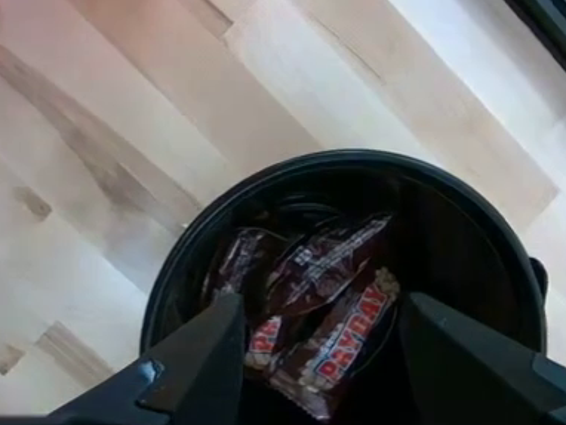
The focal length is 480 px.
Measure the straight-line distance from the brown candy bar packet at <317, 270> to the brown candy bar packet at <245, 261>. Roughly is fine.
3 cm
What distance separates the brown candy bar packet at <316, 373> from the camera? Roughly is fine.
25 cm
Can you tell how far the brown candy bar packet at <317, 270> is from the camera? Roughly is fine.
23 cm
